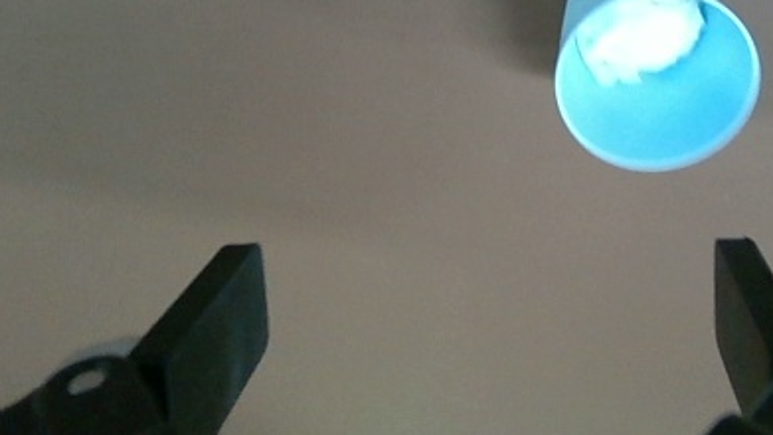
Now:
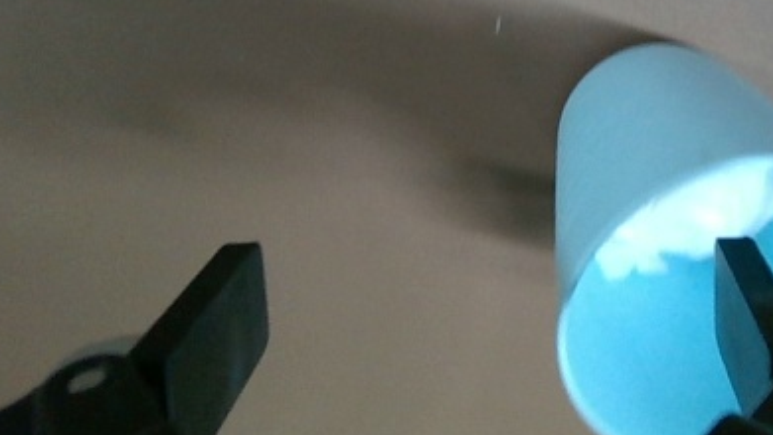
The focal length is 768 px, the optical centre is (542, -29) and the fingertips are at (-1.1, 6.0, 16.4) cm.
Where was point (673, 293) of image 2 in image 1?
[646, 95]
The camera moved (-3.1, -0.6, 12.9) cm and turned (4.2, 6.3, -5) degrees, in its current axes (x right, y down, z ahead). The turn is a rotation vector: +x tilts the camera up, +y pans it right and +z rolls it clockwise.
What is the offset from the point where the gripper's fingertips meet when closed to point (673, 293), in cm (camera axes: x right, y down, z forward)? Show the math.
Same point in image 1: (646, 95)
Lens distortion: small
With the camera's turn undone = (646, 95) rotated by (-4.2, -6.3, 5) degrees = (548, 157)
Shift in y = 157 - 293 = -136 px
Pixels from centre = 157 - (-29) = 186 px
Depth = (focal length × move down - pixels from centre × move ahead) / shift = (768 × (-0.6) - 186 × 12.9) / (-136) = (-460.8 - 2399.4) / (-136) = -2860.2 / (-136) = 21.0 cm
Right of the camera = (x - centre x) × depth / focal length = (673 - 542) × 21.0 / 768 = 3.6 cm
Down from the camera = (y - centre y) × depth / focal length = (293 - (-29)) × 21.0 / 768 = 8.8 cm
Offset = (right, down, depth) - fingertips = (3.6, 8.8, 21.0) - (-1.1, 6.0, 16.4) = (4.7, 2.8, 4.6) cm
Would the fingertips close on that exact spot? no
